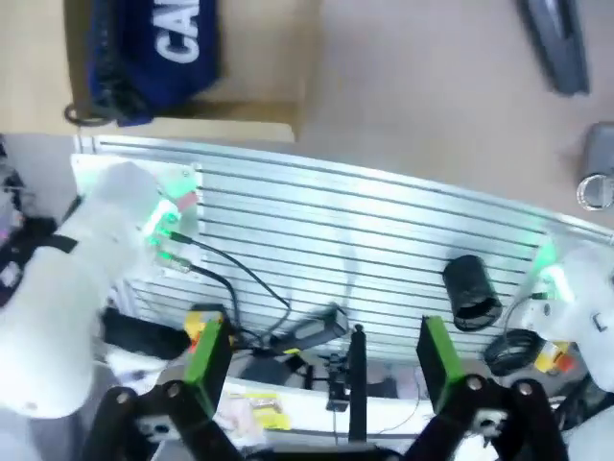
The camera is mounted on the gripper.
How far off is point [39, 96] from whoever took this picture? A rough figure will do. Answer in a sentence.

It's 215 mm away.

How far off is point [343, 89] from whoever took this picture? A rough figure will do. Answer in a sentence.

It's 277 mm away.

How far off is point [429, 28] from whoever took this picture? A rough figure will do. Answer in a sentence.

It's 236 mm away.

How far off is point [252, 118] from whoever took this picture? A rough figure will do. Answer in a sentence.

It's 222 mm away.

How far off is point [241, 255] from whoever took this picture? A rough figure will do. Answer in a sentence.

It's 573 mm away.

